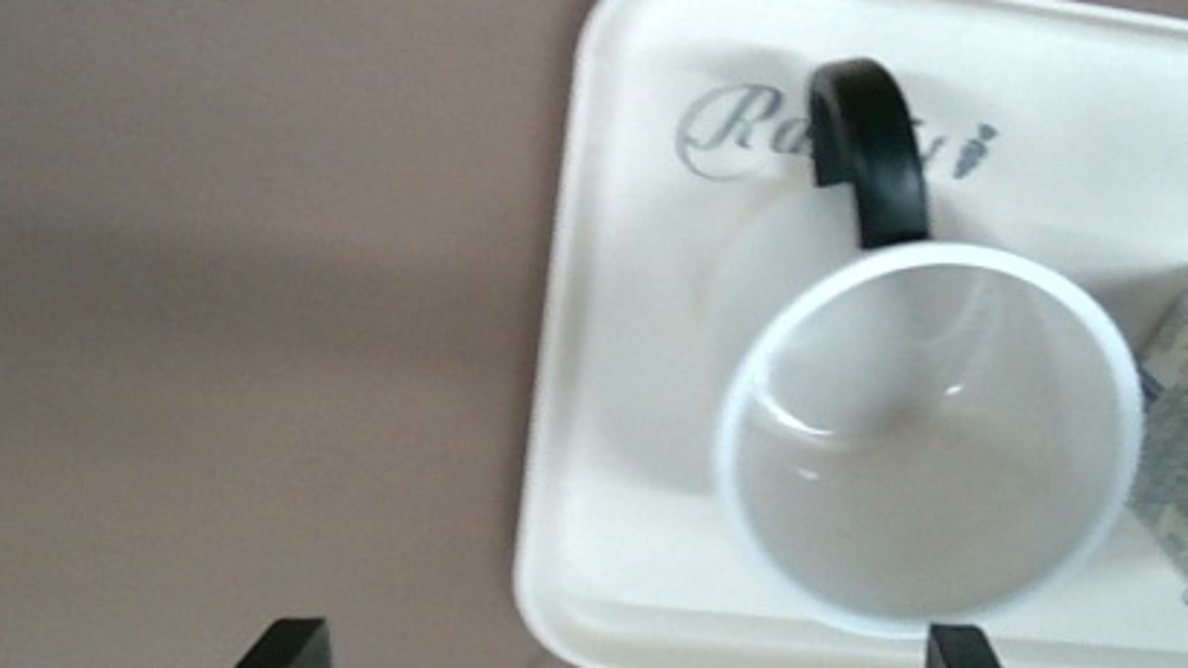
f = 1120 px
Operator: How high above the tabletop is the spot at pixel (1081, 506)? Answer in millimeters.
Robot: Its height is 73 mm.
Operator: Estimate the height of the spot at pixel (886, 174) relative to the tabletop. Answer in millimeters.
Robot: It's 75 mm up.
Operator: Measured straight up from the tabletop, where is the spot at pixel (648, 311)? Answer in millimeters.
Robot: It's 0 mm up.
